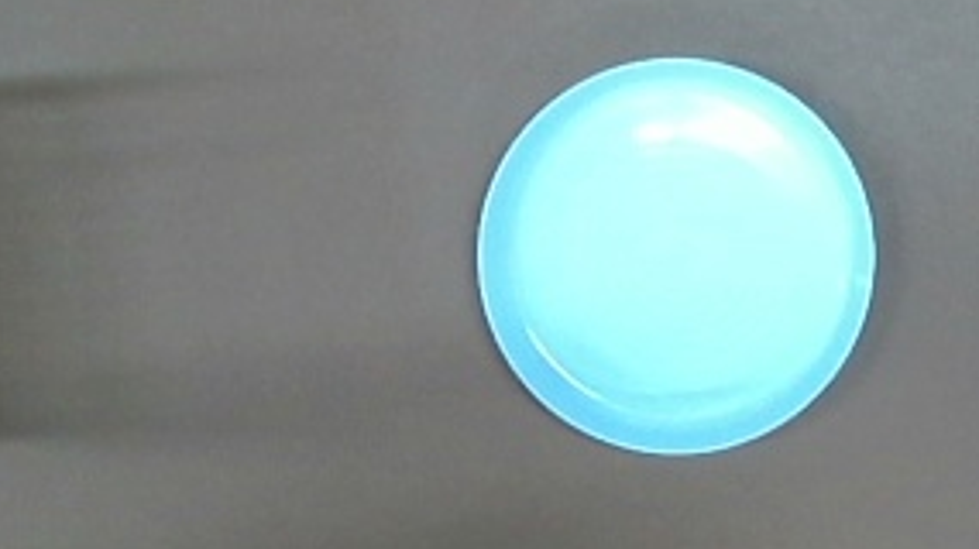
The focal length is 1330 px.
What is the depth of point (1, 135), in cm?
62.8
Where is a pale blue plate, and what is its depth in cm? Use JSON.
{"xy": [681, 248], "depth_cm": 63.0}
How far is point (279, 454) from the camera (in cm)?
64.8
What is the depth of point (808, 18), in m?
0.62
